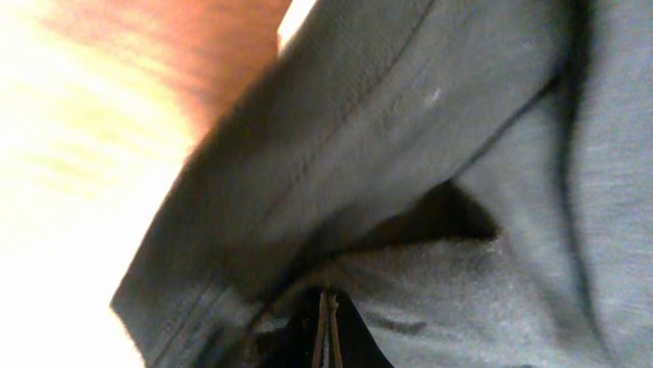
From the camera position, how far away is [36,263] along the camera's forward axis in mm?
90

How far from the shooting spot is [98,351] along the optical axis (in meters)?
0.105

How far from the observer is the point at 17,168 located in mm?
80

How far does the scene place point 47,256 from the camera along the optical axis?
0.090m

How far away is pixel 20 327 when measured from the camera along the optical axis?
98 millimetres

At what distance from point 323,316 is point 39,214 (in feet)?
0.255

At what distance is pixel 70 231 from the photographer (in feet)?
0.290

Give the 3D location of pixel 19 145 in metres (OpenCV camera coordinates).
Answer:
(-0.073, -0.009, 0.078)

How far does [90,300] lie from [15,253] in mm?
23

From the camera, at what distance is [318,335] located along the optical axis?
2.74 inches

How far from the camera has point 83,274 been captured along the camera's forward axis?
94mm

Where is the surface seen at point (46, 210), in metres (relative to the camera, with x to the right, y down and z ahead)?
(-0.073, 0.006, 0.085)

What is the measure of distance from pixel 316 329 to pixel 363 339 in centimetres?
1.1

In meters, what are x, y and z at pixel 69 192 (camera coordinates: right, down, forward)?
(-0.066, 0.002, 0.084)

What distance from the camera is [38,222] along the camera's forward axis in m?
0.086
